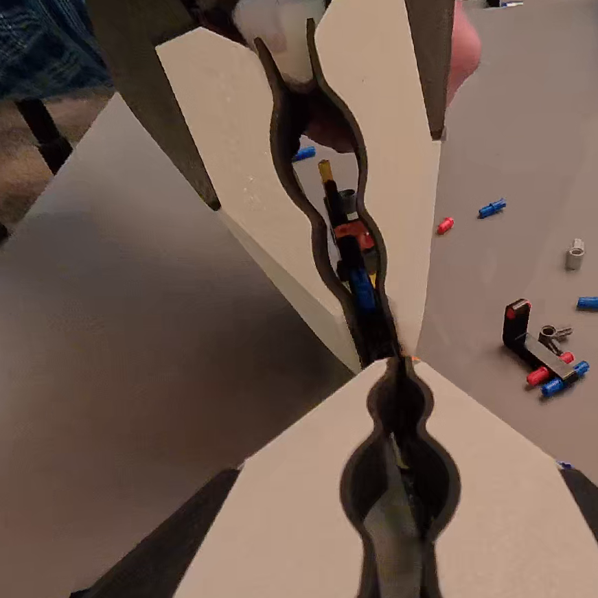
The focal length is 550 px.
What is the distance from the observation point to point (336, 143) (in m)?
0.21

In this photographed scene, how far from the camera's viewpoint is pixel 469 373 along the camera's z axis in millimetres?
234

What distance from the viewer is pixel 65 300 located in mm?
338

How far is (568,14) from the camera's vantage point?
1.706ft

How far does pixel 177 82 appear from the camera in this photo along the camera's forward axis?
0.548ft

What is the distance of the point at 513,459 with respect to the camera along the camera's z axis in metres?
0.09

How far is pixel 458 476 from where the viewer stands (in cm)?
8.6

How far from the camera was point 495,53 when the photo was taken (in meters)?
0.49

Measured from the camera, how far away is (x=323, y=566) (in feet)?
0.23
